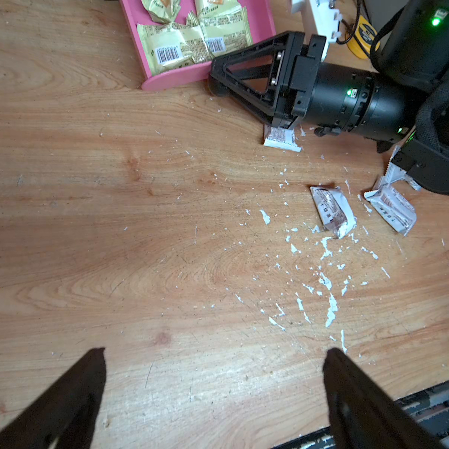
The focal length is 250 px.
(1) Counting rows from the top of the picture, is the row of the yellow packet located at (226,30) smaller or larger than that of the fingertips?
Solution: Smaller
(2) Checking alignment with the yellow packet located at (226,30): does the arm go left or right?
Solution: Right
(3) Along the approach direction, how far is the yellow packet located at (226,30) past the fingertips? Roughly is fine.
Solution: 0.30 metres
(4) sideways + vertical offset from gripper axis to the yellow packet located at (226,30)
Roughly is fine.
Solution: 0.02 metres right; 0.14 metres up
